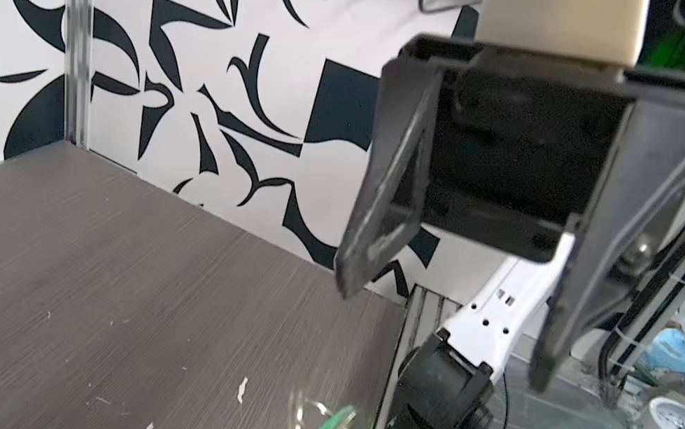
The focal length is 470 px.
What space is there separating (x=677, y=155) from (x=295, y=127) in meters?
0.683

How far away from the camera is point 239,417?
0.505m

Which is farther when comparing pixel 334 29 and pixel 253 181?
pixel 253 181

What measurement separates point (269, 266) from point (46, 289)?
1.054 ft

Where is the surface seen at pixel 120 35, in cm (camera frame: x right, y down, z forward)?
(-40.9, -30.8, 81.0)

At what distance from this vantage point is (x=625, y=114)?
145 millimetres

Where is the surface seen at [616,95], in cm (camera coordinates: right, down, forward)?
(7.9, -3.3, 15.0)

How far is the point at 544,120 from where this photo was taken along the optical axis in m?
0.163

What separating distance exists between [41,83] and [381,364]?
74.5 cm

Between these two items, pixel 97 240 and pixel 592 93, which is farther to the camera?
pixel 97 240

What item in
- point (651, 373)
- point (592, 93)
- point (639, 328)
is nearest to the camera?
point (592, 93)

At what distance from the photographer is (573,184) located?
178 mm

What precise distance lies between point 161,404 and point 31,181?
0.476 meters

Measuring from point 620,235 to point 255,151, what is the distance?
738 mm

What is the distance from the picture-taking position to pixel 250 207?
0.865 m

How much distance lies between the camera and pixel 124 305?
0.576m

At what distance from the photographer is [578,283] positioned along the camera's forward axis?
0.119 meters

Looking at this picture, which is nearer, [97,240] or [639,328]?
[97,240]

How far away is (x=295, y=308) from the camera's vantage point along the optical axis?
68.0 cm

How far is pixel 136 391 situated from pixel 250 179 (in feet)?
1.425

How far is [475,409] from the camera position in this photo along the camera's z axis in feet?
1.550

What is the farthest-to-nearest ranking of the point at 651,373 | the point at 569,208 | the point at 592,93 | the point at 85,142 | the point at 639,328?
the point at 85,142 > the point at 651,373 > the point at 639,328 > the point at 569,208 > the point at 592,93

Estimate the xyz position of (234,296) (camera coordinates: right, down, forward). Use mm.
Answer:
(-158, 110, 660)
